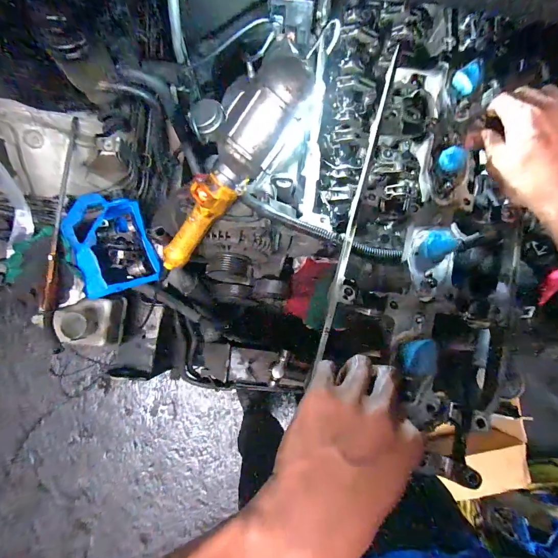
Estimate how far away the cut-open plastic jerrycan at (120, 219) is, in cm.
71.8
